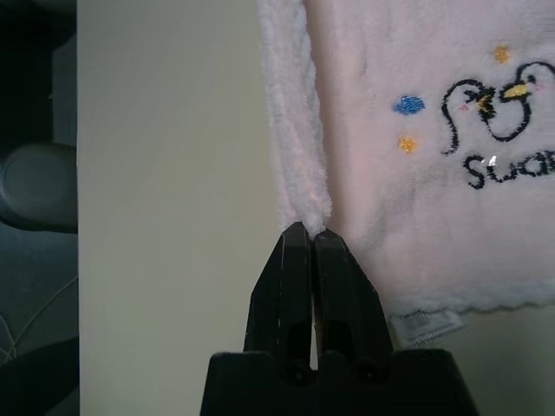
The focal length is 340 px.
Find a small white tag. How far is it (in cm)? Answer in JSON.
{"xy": [421, 328], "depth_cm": 13.5}
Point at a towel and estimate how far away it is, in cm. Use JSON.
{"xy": [411, 108], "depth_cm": 12.8}
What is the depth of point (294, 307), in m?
0.08
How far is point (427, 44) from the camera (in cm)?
13.3
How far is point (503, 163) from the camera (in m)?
0.13
